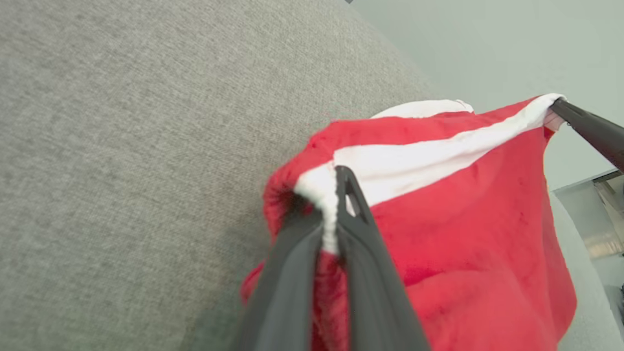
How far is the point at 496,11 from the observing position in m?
0.558

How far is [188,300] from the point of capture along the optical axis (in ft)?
0.333

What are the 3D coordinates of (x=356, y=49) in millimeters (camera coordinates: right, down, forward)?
(36, -100, 243)

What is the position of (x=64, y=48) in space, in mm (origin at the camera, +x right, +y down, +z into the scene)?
(-85, -44, 105)

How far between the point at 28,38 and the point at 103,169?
51 millimetres

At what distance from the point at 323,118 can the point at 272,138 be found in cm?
4.1

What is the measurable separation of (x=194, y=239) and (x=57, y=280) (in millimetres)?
38

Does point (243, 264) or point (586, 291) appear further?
point (586, 291)

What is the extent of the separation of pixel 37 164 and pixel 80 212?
0.059 ft

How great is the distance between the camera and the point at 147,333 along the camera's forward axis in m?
0.092

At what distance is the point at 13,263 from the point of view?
80 millimetres

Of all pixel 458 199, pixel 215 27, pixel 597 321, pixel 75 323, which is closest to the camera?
pixel 75 323

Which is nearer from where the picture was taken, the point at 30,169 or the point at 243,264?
the point at 30,169

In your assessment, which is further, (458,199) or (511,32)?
(511,32)

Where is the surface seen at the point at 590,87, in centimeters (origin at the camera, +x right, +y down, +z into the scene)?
(63.6, -20.0, 67.6)

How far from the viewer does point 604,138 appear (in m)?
0.230

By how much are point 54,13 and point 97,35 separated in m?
0.015

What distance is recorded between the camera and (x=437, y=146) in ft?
0.562

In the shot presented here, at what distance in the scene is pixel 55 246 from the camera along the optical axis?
0.086 meters

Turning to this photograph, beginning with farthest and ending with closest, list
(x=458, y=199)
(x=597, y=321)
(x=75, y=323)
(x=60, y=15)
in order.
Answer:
(x=597, y=321) → (x=458, y=199) → (x=60, y=15) → (x=75, y=323)

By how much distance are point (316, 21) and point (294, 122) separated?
0.106 meters

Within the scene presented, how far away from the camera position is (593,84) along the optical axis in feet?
2.188

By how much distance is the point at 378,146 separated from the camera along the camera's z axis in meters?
0.147
